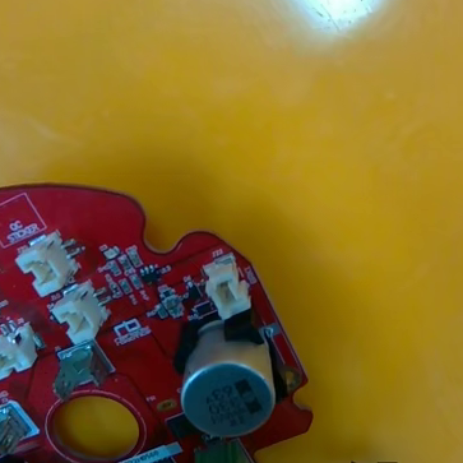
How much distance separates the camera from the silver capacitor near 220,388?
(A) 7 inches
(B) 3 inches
(B) 3 inches
